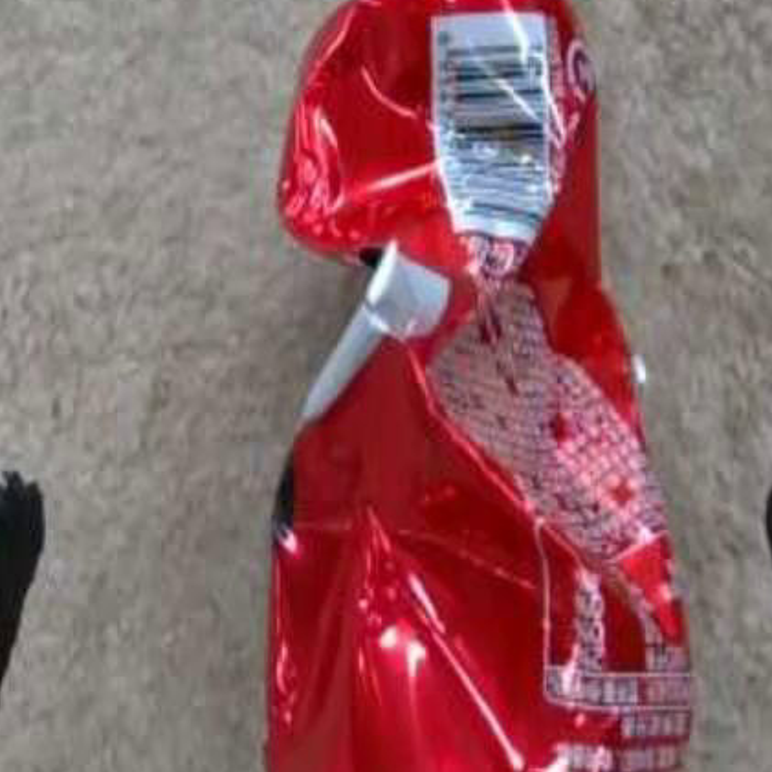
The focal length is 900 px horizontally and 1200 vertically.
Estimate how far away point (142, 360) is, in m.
0.19
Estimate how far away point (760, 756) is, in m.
0.17
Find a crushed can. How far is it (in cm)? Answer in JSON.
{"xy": [466, 497], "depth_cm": 12.3}
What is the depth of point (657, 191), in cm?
20.1
